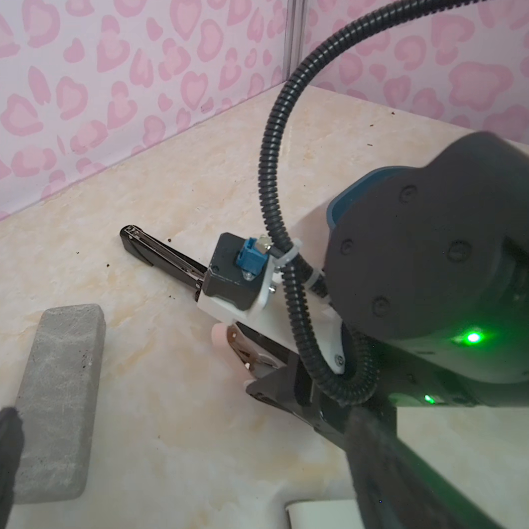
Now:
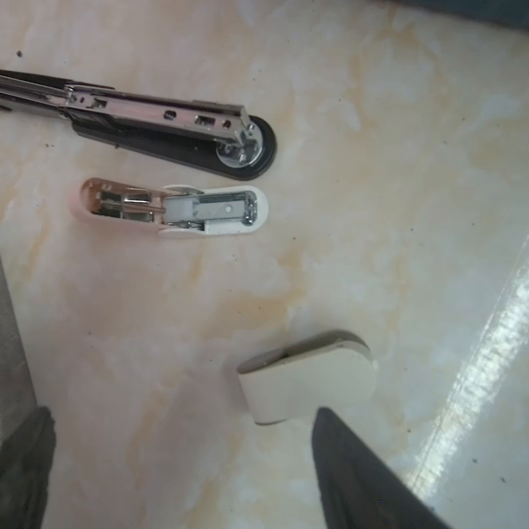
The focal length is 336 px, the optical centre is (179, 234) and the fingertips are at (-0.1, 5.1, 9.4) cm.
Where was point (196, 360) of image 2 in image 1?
[244, 493]
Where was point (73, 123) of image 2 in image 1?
[198, 292]
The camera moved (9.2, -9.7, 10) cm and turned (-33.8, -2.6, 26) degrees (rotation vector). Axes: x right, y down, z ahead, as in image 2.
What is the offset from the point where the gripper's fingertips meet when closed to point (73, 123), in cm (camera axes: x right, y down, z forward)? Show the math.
Same point in image 1: (198, 292)
Lens distortion: small
Corrected for the turn = (198, 292) rotated by (33.8, 2.6, -26) degrees = (193, 71)
Disparity in x = 193 − 73 = 120 px
Pixels from centre = 193 − 179 = 14 px
Depth = (focal length × move right − pixels from centre × move ahead) ÷ disparity = (336 × 9.2 − 14 × 10) ÷ 120 = (3091.2 − 140) ÷ 120 = 2951.2 ÷ 120 = 24.6 cm
Right of the camera ≈ -7.8 cm
Down from the camera ≈ -7.7 cm
From the fingertips = (right, down, depth) − fingertips = (-7.8, -7.7, 24.6) − (-0.1, 5.1, 9.4) = (-7.7, -12.8, 15.2) cm
Would the fingertips close on that exact spot? no
